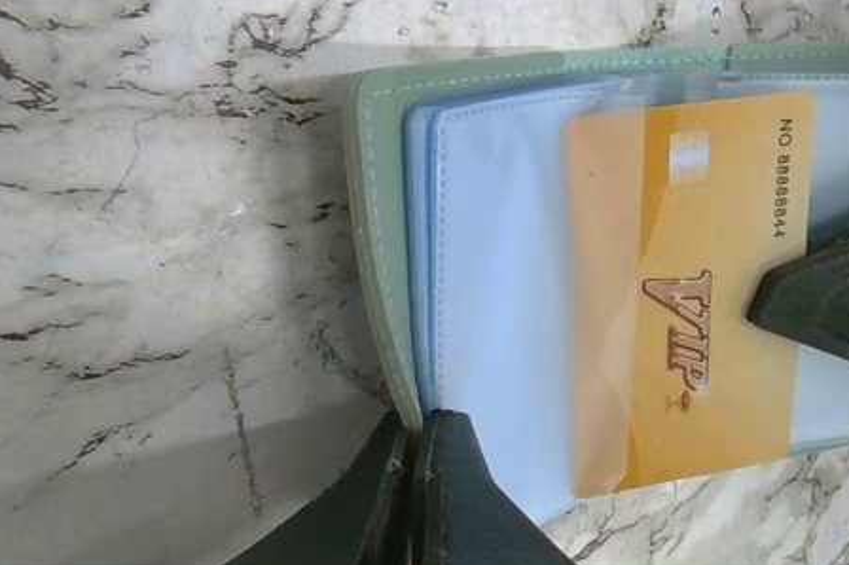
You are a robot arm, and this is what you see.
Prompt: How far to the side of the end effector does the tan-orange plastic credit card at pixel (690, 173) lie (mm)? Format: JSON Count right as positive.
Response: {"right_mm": 53}

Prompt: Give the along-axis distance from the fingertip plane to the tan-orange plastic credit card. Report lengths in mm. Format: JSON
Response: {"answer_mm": 45}

